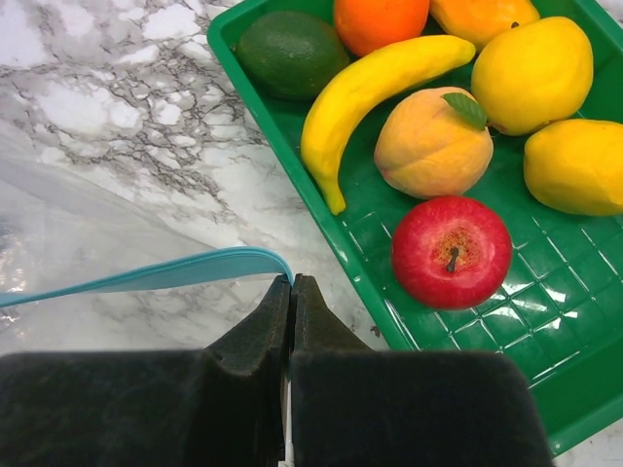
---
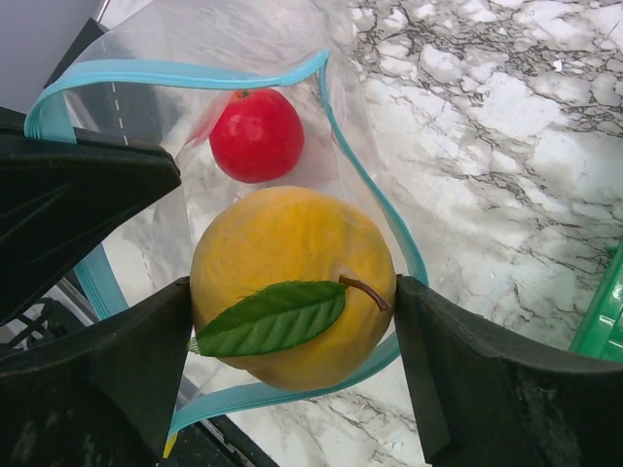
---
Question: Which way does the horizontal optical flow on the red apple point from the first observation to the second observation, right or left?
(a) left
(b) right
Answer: (a)

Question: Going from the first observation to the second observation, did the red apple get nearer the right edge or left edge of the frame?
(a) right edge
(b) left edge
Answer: (b)

